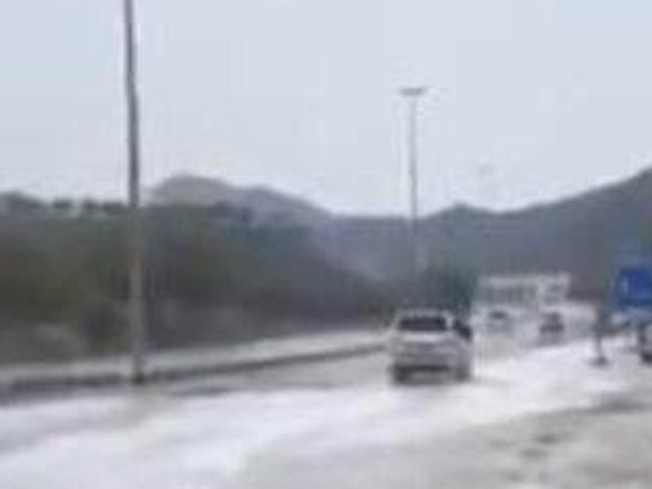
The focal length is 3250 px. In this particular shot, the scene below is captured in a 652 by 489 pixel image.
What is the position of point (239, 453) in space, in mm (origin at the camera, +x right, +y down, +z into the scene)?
(-1030, 2492, 38816)

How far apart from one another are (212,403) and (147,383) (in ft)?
42.9

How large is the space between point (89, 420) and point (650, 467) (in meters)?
16.5

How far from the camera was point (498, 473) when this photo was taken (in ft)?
110

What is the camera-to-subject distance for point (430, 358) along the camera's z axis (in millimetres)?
76834

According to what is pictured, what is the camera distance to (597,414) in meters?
51.5

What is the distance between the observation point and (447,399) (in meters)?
59.4

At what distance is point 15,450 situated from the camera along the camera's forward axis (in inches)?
1562

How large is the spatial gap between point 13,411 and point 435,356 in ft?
77.7

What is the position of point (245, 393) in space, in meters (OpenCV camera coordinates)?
(-1.57, 2.92, 63.75)

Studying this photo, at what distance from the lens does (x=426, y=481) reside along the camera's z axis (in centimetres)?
3221

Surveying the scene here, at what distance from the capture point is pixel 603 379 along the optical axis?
76.5 meters

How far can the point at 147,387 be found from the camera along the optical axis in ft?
224

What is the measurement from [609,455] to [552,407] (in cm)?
1654

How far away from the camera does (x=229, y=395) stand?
62.4 metres

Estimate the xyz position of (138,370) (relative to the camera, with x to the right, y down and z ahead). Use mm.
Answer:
(-4149, 2806, 72059)
